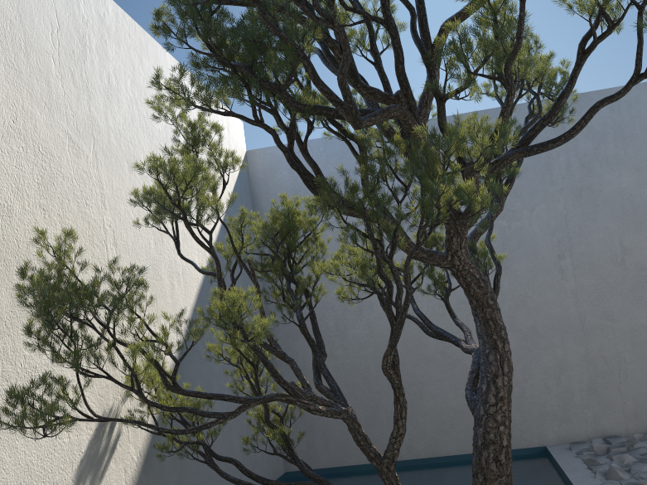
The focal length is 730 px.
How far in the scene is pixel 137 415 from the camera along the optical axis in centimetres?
354

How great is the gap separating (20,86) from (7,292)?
875mm

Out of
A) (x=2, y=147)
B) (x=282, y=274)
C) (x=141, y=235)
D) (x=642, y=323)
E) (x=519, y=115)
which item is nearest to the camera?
(x=2, y=147)

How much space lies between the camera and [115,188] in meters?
3.75

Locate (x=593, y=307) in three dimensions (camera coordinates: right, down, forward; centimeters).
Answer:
(214, 52, 573)

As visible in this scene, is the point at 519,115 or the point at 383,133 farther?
the point at 519,115

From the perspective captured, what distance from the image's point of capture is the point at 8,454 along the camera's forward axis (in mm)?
2530

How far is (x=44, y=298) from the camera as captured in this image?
87.8 inches

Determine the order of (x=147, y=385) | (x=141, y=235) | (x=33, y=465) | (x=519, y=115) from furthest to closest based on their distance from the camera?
(x=519, y=115), (x=141, y=235), (x=147, y=385), (x=33, y=465)

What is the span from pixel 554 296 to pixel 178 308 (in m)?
3.08

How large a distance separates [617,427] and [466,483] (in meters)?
1.51

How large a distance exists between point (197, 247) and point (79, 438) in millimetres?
1969

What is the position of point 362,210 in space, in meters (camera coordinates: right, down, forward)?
(0.14, -0.11, 2.57)

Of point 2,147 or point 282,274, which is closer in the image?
point 2,147

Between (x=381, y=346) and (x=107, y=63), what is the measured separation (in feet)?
10.4

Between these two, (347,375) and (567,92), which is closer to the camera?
(567,92)

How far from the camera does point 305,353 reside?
6.11m

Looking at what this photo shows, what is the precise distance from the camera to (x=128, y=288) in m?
2.56

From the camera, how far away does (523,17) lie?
6.99 feet

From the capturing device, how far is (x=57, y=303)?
7.10 feet

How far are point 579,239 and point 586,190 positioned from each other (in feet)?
1.29

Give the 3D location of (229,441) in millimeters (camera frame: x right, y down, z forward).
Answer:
(-628, 1317, 4774)

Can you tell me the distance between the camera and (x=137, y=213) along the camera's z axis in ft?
13.0
